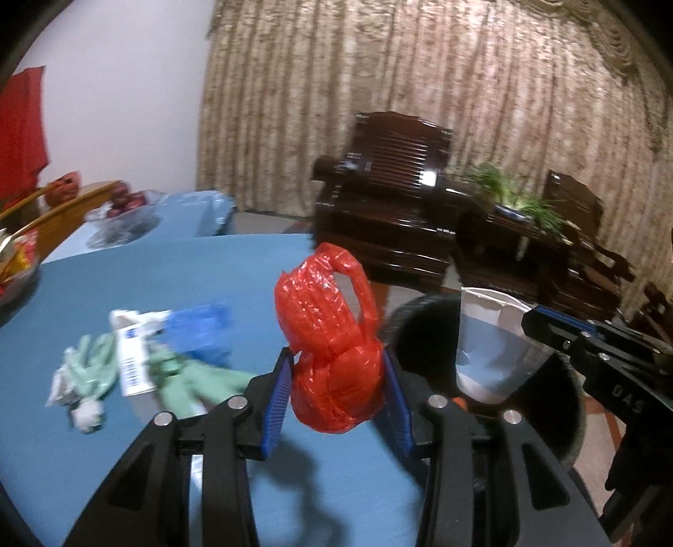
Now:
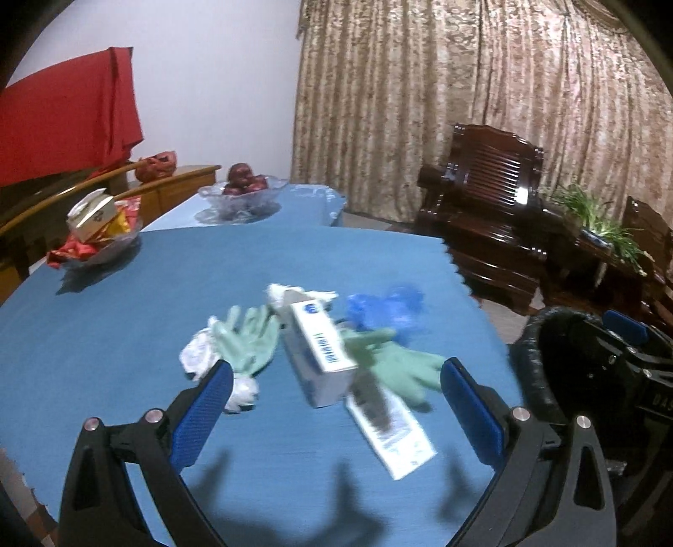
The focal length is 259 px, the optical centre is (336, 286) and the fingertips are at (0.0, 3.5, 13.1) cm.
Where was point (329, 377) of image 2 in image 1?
[130, 400]
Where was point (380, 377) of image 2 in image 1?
[168, 399]
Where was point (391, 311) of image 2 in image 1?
[199, 329]
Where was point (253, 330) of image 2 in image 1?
[100, 356]
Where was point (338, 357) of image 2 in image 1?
[140, 380]
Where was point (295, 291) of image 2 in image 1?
[125, 317]
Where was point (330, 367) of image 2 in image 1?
[130, 391]
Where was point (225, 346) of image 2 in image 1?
[75, 375]
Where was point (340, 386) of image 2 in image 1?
[149, 407]
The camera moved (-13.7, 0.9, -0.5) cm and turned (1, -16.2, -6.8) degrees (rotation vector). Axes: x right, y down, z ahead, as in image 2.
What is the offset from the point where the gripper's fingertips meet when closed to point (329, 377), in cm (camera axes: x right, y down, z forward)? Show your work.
Match in image 1: (130, 400)
Lens distortion: too large to triangulate
Depth ≈ 21.4 cm
Right of the camera ≈ -0.6 cm
Down from the camera ≈ 7.9 cm
Offset = (right, down, depth) − fingertips = (-0.6, 7.9, 21.4) − (0.0, 3.5, 13.1) = (-0.6, 4.4, 8.3) cm
Between the fingers? no
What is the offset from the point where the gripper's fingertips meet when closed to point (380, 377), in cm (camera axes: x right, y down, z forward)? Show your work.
Match in image 1: (168, 399)
Lens distortion: too large to triangulate
Depth ≈ 20.5 cm
Right of the camera ≈ 3.6 cm
Down from the camera ≈ 7.6 cm
Offset = (right, down, depth) − fingertips = (3.6, 7.6, 20.5) − (0.0, 3.5, 13.1) = (3.6, 4.1, 7.4) cm
Between the fingers? no
